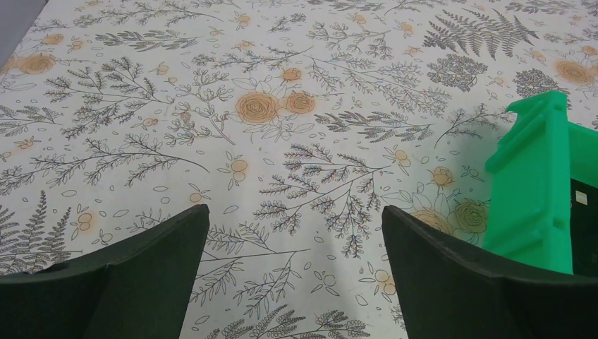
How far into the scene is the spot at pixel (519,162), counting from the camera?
The spot at pixel (519,162) sits about 20.8 centimetres away.
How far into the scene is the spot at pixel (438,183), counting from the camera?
The spot at pixel (438,183) sits about 25.2 centimetres away.
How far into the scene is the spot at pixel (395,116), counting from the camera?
The spot at pixel (395,116) sits about 28.7 centimetres away.
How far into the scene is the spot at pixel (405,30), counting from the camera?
The spot at pixel (405,30) sits about 36.1 centimetres away.
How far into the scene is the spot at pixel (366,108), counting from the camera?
The spot at pixel (366,108) sits about 29.1 centimetres away.
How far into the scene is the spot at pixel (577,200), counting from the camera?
The spot at pixel (577,200) sits about 24.0 centimetres away.
